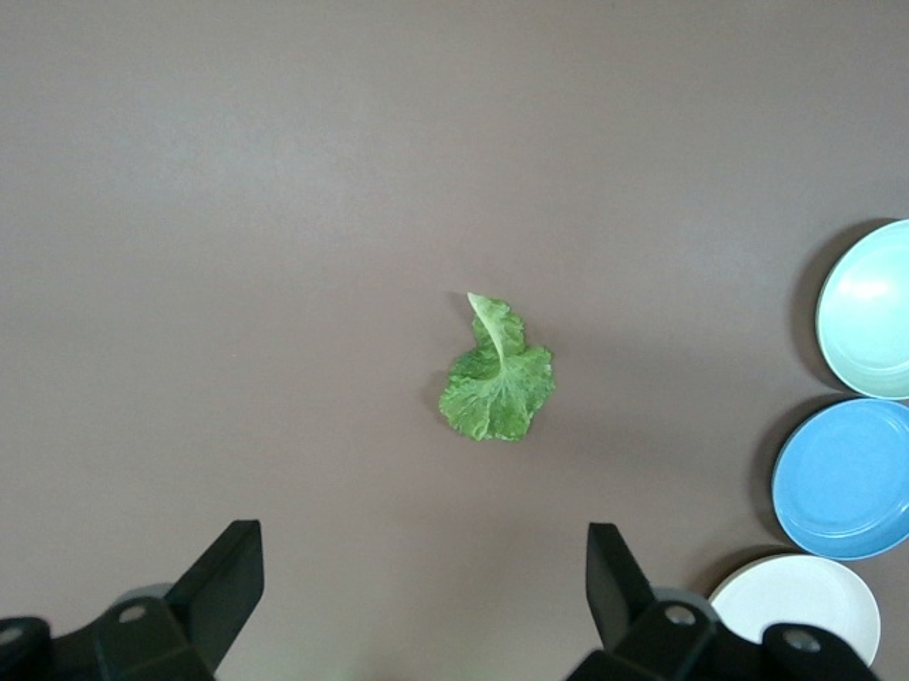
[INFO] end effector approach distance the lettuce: 42.9 cm
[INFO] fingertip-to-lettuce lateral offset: right 5.4 cm
